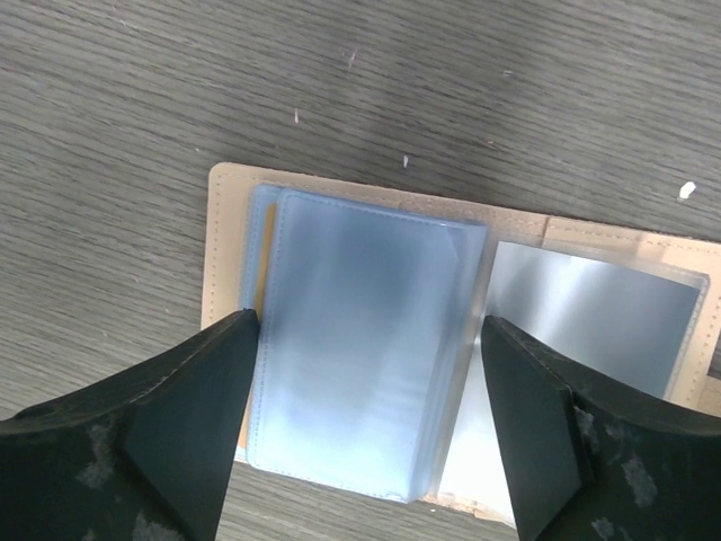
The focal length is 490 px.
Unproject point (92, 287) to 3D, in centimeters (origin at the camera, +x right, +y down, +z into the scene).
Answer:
(-9.2, 0.6, 16.9)

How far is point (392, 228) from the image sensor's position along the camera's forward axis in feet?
0.449

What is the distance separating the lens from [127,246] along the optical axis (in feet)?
0.534

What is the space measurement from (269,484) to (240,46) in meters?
0.150

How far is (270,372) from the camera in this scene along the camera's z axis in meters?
0.152

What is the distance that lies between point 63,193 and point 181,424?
105 millimetres

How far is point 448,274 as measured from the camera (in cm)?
13.8

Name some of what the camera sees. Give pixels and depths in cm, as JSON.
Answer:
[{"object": "holder", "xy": [592, 299], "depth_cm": 13.9}]

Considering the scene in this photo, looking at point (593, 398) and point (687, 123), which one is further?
point (687, 123)

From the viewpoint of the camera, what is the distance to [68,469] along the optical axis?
6.1cm

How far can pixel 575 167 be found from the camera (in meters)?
0.138

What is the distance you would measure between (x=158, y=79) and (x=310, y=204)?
0.061 metres

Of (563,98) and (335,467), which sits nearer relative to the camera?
(563,98)

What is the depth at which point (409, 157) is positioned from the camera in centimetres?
14.3

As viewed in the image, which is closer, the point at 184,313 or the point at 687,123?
the point at 687,123

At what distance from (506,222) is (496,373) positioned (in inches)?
1.74

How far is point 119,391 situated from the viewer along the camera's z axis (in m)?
0.088

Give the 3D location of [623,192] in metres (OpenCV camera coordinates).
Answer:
(0.076, -0.023, 0.138)
